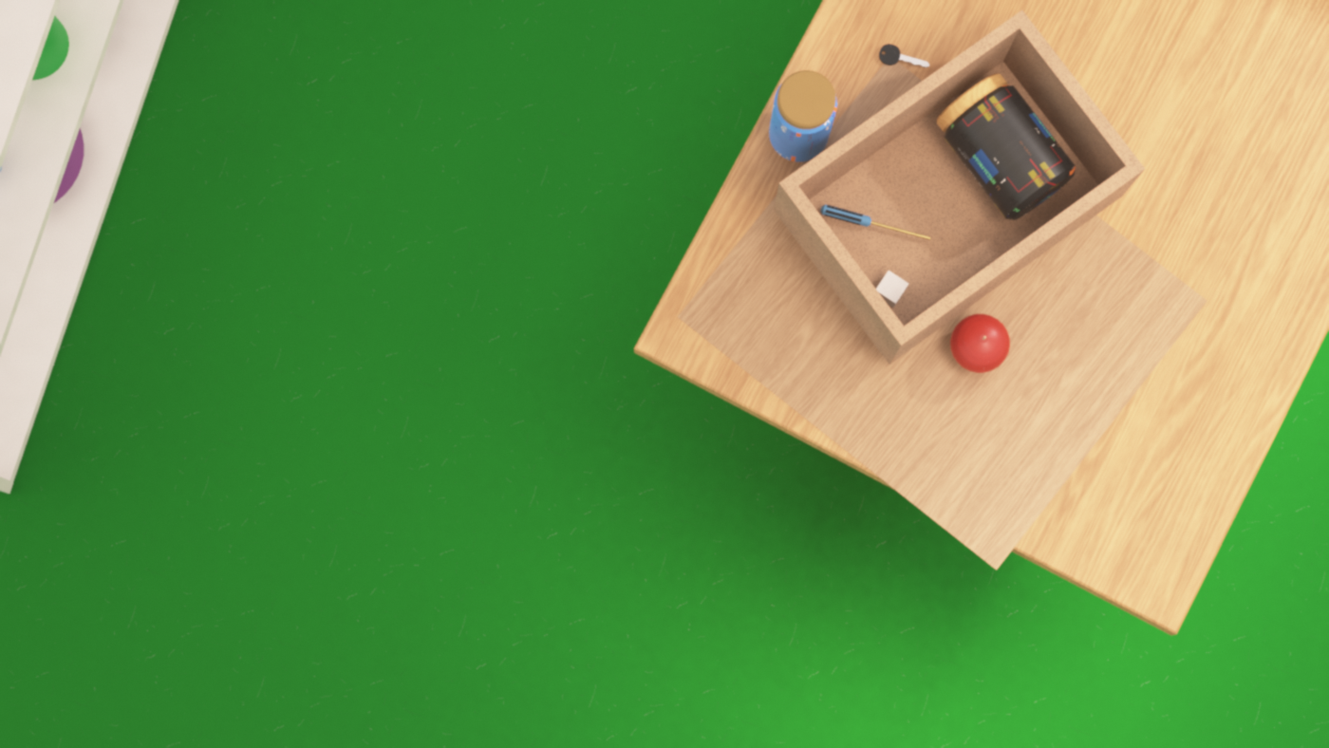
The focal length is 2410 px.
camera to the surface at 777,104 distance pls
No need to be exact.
236 cm
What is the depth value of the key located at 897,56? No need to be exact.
250 cm
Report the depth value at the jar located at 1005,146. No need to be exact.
240 cm
